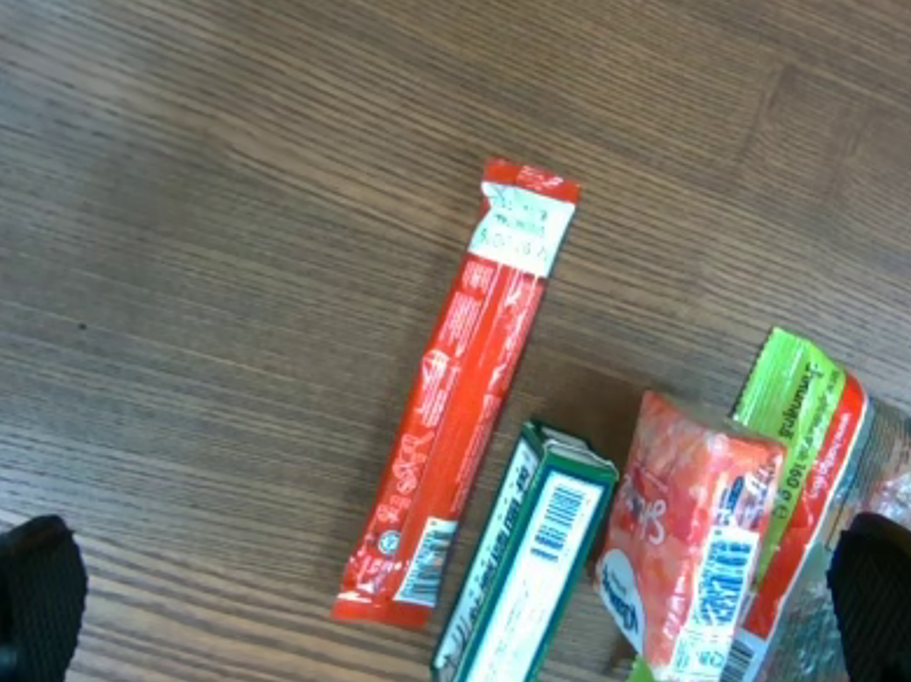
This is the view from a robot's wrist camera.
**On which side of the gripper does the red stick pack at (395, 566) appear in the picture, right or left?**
Left.

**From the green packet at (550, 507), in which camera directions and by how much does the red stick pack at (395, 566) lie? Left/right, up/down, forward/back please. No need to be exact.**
2 in left; 1 in down; 1 in forward.

